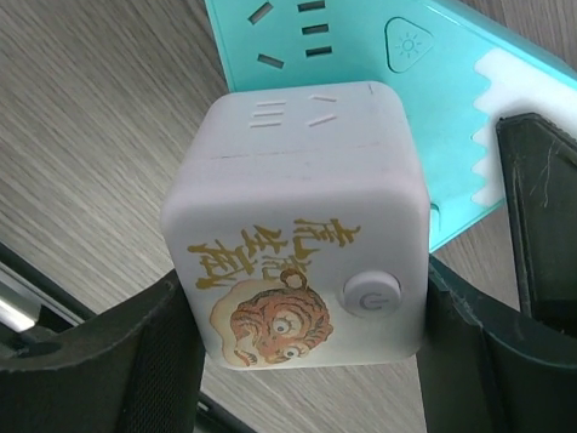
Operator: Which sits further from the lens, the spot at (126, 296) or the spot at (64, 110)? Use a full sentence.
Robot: Measured from the camera, the farther of the spot at (64, 110) and the spot at (126, 296) is the spot at (126, 296).
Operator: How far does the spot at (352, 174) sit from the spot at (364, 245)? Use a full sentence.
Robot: Measured in 3D, the distance from the spot at (364, 245) to the spot at (352, 174) is 16 mm.
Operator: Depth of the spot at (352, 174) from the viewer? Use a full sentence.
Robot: The picture puts the spot at (352, 174) at a depth of 98 mm.
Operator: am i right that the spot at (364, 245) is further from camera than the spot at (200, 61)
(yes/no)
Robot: No
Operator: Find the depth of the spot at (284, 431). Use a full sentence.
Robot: As far as I can tell, the spot at (284, 431) is 331 mm from the camera.
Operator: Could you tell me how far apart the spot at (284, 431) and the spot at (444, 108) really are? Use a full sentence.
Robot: A string stretched from the spot at (284, 431) to the spot at (444, 108) would measure 265 mm.
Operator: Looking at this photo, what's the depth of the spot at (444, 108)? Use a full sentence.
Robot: From the viewpoint of this photo, the spot at (444, 108) is 144 mm away.
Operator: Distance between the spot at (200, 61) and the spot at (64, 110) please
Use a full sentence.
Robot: As the crow flies, the spot at (200, 61) to the spot at (64, 110) is 52 mm.
